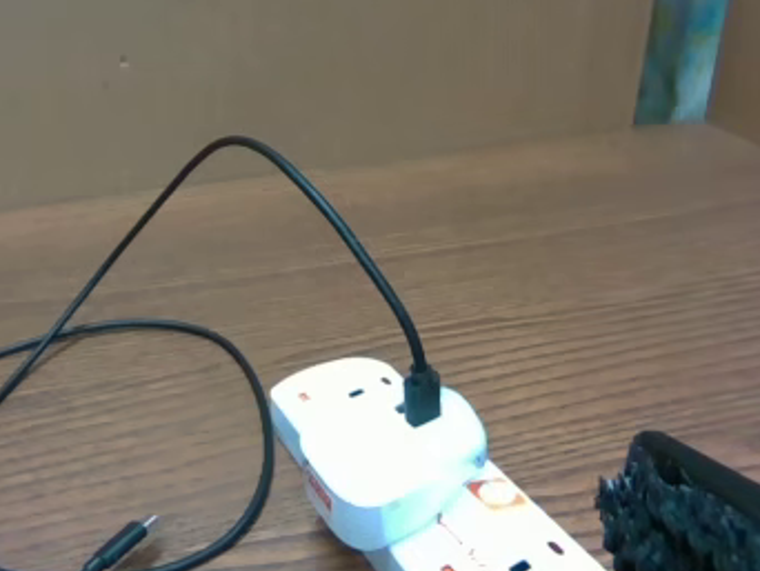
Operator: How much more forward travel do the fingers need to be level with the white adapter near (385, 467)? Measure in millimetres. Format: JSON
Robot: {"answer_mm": 129}
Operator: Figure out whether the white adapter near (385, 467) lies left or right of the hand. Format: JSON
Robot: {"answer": "right"}
